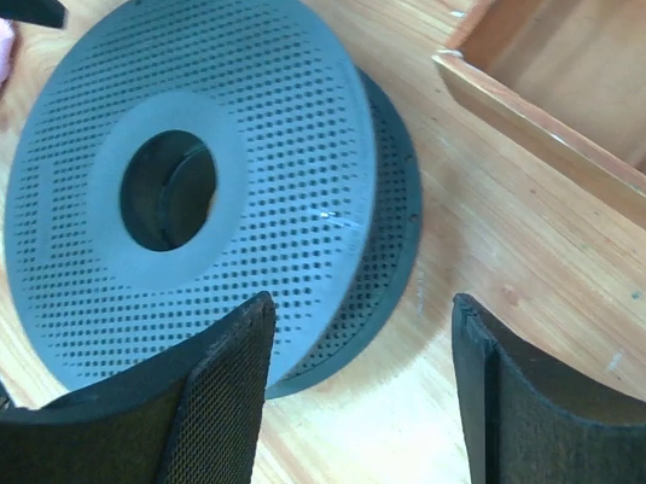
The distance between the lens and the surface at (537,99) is 230 millimeters.
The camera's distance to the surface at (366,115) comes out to 198 millimeters.
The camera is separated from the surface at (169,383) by 85 millimeters.
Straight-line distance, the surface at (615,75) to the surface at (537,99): 34 millimeters.
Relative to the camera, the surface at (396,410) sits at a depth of 246 millimeters.
